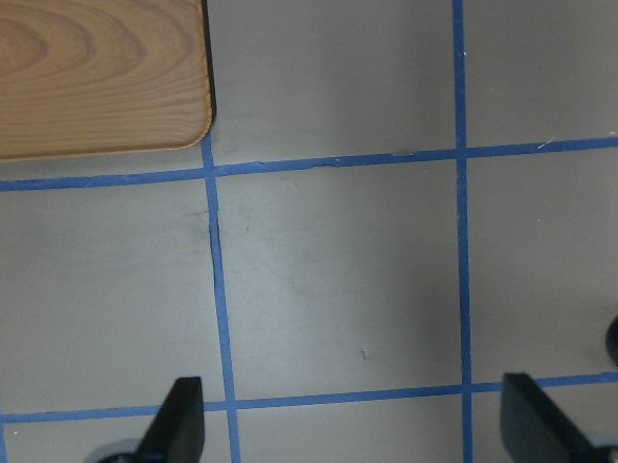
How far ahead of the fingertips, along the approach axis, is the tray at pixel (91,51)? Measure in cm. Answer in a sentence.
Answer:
To be level with the tray, the gripper must still advance 30.8 centimeters.
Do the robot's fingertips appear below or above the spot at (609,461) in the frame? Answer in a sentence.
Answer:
The robot's fingertips appear above the spot at (609,461) in the frame.
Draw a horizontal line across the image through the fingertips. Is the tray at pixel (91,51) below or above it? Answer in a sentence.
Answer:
The tray at pixel (91,51) appears above the fingertips in the image.
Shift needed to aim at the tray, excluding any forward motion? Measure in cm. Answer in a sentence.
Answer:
Lining up the fingers on the tray means moving them 21.5 centimeters left and 17.4 centimeters up.
